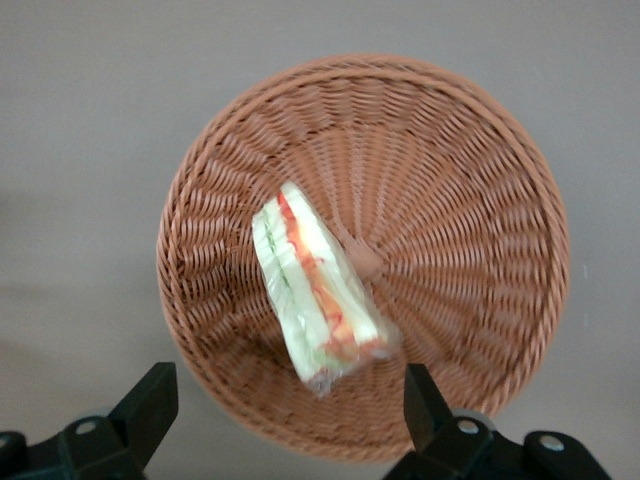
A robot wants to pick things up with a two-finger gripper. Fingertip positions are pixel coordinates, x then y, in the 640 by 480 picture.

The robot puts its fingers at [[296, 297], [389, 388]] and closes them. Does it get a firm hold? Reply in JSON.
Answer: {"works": false, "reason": "slips"}

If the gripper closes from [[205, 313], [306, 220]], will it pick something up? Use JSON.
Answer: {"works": false, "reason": "slips"}

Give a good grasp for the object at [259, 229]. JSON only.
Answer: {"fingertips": [[256, 301], [362, 258]]}

